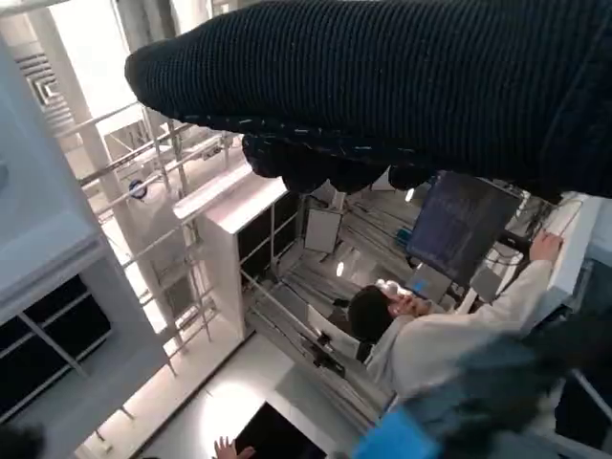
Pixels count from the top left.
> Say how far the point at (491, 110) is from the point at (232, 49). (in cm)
~5 cm
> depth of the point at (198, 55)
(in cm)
~8 cm
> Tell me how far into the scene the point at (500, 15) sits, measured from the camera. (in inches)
~2 in
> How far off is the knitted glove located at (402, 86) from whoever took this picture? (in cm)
~6 cm
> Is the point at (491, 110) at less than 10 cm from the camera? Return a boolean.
True
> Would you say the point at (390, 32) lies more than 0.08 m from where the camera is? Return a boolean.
False
